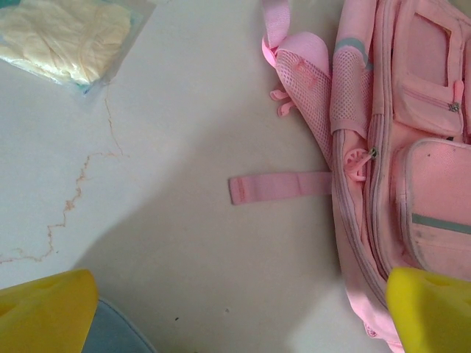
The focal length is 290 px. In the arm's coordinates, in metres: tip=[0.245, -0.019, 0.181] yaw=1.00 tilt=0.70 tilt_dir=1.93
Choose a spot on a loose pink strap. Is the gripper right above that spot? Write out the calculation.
Loose pink strap: at (276, 187)
Going straight down, the gripper lands at: (152, 235)
Error right in the image ~ 0.121 m
Error up in the image ~ 0.041 m
Image right, in the arm's axes = (cos(yaw), sin(yaw)) = (cos(1.00), sin(1.00)) = (0.540, 0.841)
Image up, in the arm's axes = (-sin(yaw), cos(yaw)) = (-0.841, 0.540)
Move = error right * image right + error up * image up = 0.121 * (0.540, 0.841) + 0.041 * (-0.841, 0.540) = (0.031, 0.124) m
New position = tip + move = (0.245, -0.019) + (0.031, 0.124) = (0.276, 0.105) m
Length of the move = sqrt(0.031**2 + 0.124**2) = 0.128 m
Lined up (within 0.02 m)? 0.128 >= 0.02, so no
